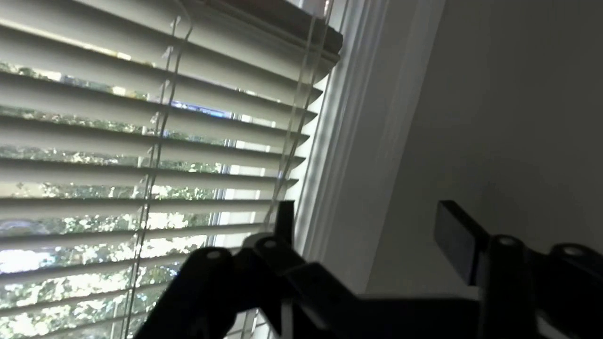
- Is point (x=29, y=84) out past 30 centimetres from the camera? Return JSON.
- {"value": false}
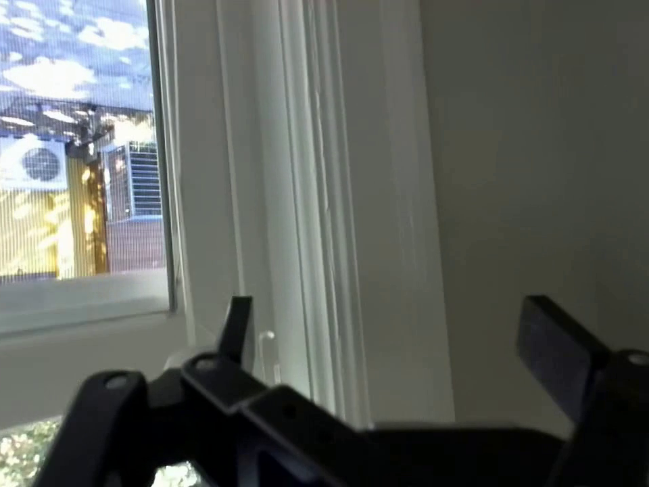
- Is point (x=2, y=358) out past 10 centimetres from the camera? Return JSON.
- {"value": true}
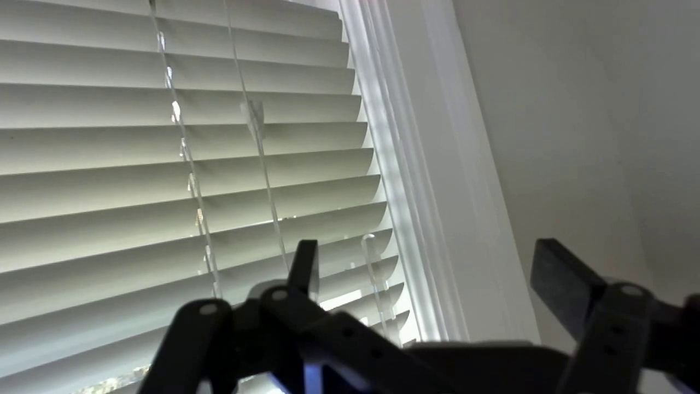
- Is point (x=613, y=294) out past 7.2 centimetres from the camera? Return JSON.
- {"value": true}
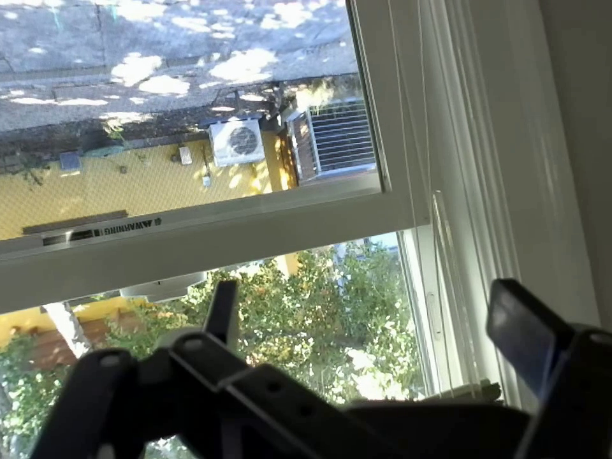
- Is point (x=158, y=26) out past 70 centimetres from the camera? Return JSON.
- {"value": false}
